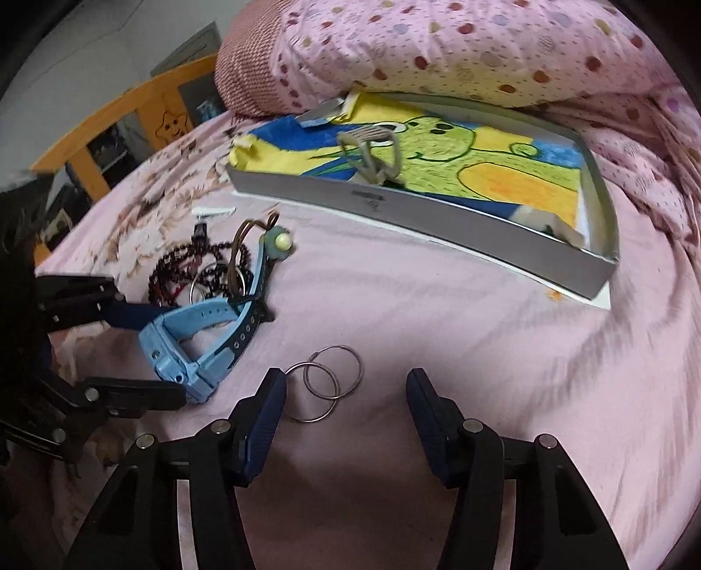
Operator: Calculate the distance from the pink bedsheet at column 460, row 307 to the point at column 520, row 272. [inches] Roughly is fine. Don't use digits.
Robot: two inches
Operator: Is the point at column 520, row 272 at a shallower depth than the point at column 306, row 247?
Robot: yes
Operator: Depth ordering question: the point at column 399, row 217 in front of the pink bedsheet at column 460, row 307 relative to the camera?
Robot: no
Operator: How far away does the point at column 293, row 250 sit from the point where this was shot? [inches] Roughly is fine. Don't use digits.
Robot: seven inches
Operator: Hey, which is nearer the camera, the point at column 283, row 448 or the point at column 183, row 301?
Robot: the point at column 283, row 448
